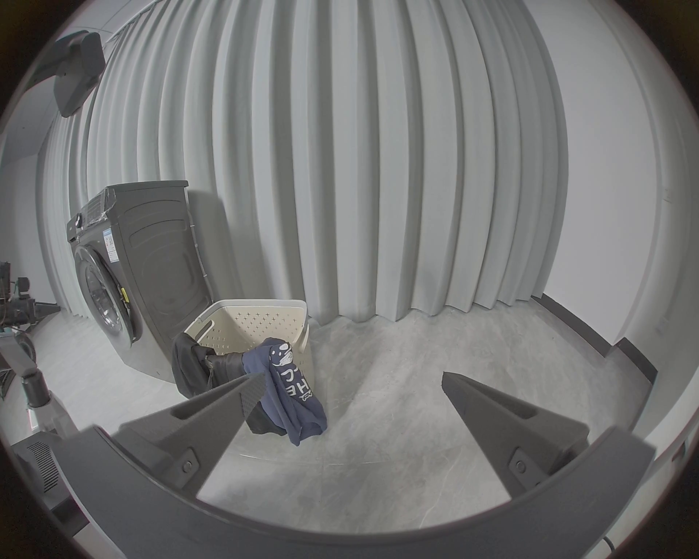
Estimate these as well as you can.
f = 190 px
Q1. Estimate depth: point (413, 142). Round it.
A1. About 69 centimeters.

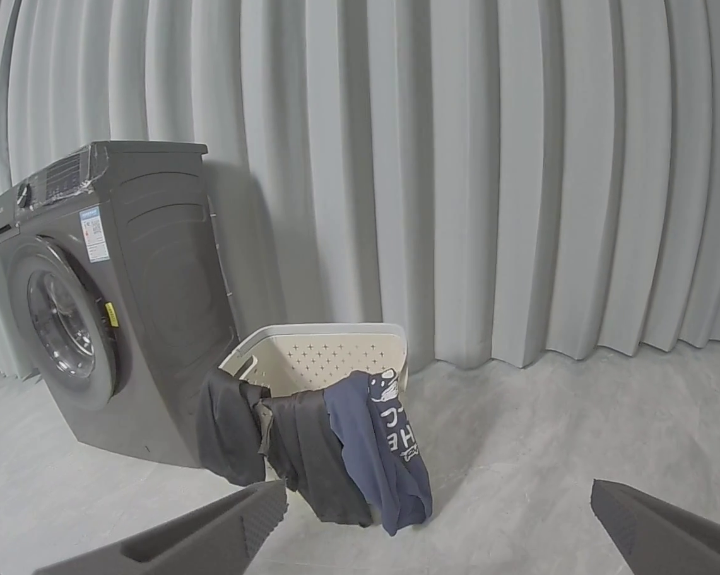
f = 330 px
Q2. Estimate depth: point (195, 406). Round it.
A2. About 83 centimeters.

